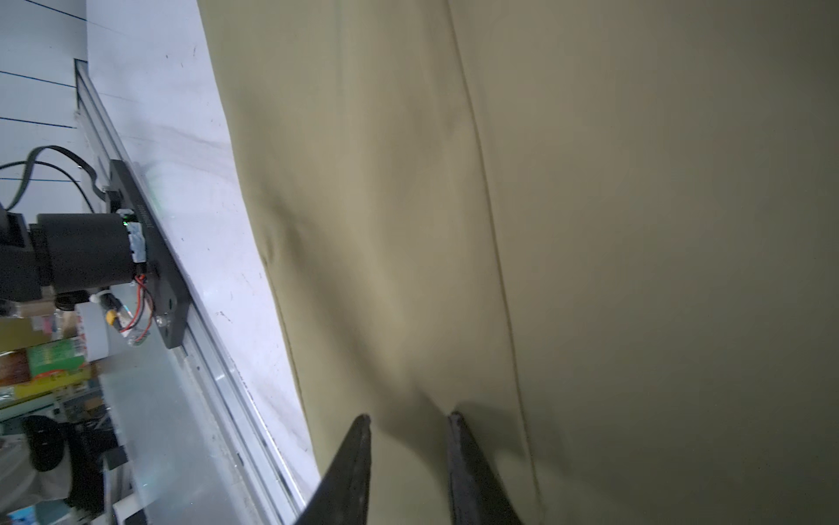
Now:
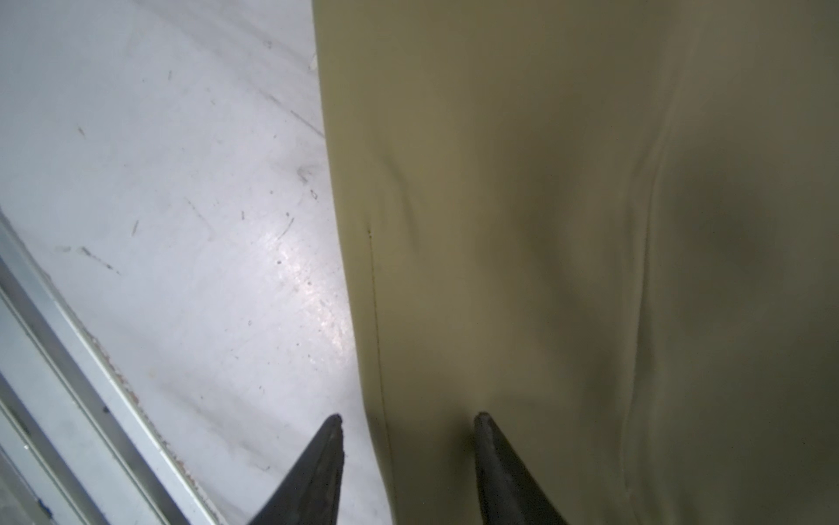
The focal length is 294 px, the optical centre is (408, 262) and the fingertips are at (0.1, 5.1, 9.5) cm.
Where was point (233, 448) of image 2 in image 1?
[290, 433]
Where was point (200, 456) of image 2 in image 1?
[279, 437]
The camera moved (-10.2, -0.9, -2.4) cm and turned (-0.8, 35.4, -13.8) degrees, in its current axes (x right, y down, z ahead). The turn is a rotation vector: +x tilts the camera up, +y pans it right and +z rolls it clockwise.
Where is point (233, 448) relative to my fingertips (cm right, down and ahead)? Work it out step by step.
Same point in image 1: (290, 433)
Lens distortion: small
Without the rotation = (290, 433) rotated by (0.8, -35.4, 13.8) degrees = (-137, 471)
Shift in x = -137 - 233 = -370 px
Pixels from centre = -137 - 408 = -545 px
Depth = (focal length * move right - pixels from centre * move ahead) / shift = (294 * (-10.2) - (-545) * (-2.4)) / (-370) = (-2998.8 - 1308) / (-370) = -4306.8 / (-370) = 11.6 cm
Right of the camera: about -6.9 cm
Down from the camera: about 6.9 cm
From the fingertips = (right, down, depth) - fingertips = (-6.9, 6.9, 11.6) - (0.1, 5.1, 9.5) = (-7.0, 1.8, 2.1) cm
Between the fingers? no
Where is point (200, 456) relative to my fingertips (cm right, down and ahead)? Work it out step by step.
Same point in image 1: (279, 437)
Lens distortion: small
Without the rotation = (279, 437) rotated by (0.8, -35.4, 13.8) degrees = (-178, 483)
Shift in x = -178 - 200 = -378 px
Pixels from centre = -178 - 408 = -586 px
Depth = (focal length * move right - pixels from centre * move ahead) / shift = (294 * (-10.2) - (-586) * (-2.4)) / (-378) = (-2998.8 - 1406.4) / (-378) = -4405.2 / (-378) = 11.7 cm
Right of the camera: about -8.3 cm
Down from the camera: about 7.2 cm
From the fingertips = (right, down, depth) - fingertips = (-8.3, 7.2, 11.7) - (0.1, 5.1, 9.5) = (-8.4, 2.1, 2.2) cm
Between the fingers? no
